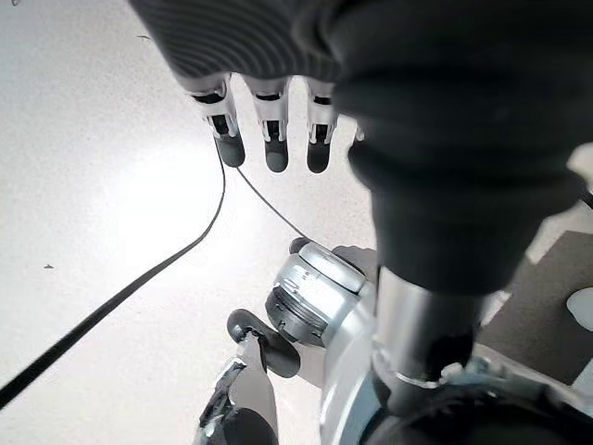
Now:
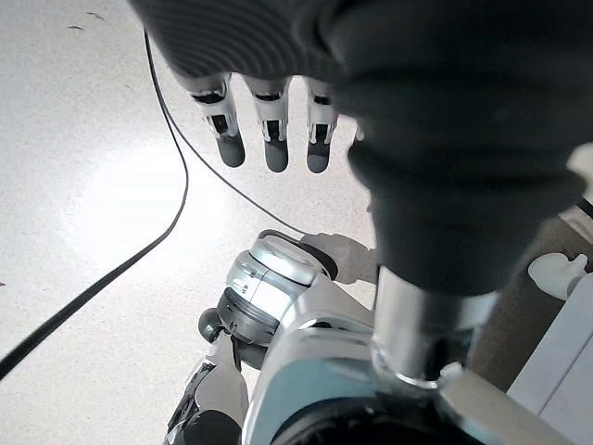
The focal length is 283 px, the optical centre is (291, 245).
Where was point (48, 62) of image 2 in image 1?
[115, 69]
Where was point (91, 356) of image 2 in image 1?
[123, 344]
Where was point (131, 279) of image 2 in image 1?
[168, 274]
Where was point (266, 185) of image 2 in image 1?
[303, 195]
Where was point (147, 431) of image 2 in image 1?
[167, 425]
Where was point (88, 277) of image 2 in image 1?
[129, 269]
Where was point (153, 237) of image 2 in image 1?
[192, 236]
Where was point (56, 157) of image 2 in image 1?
[113, 155]
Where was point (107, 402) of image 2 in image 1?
[133, 391]
